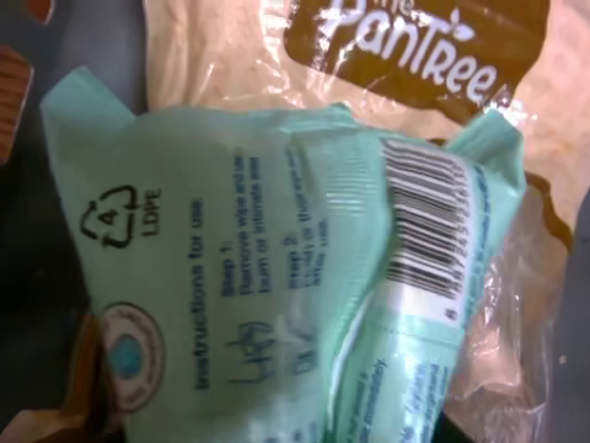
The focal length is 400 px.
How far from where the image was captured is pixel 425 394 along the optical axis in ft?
0.207

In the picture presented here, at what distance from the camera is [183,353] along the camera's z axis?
0.059 meters

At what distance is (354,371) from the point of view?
0.210 feet

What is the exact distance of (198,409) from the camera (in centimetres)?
5.8

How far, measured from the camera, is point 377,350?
0.063 m
